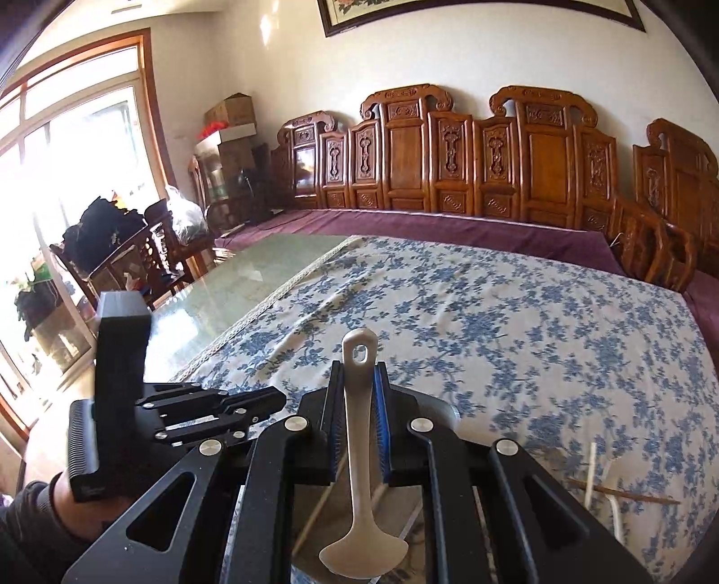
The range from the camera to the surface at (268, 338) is 18.7 inches.
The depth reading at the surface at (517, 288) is 18.7 inches.
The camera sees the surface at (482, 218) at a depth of 43.9 inches.
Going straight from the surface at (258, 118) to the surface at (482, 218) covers 70.5 inches.
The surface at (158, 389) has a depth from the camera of 6.7 inches.
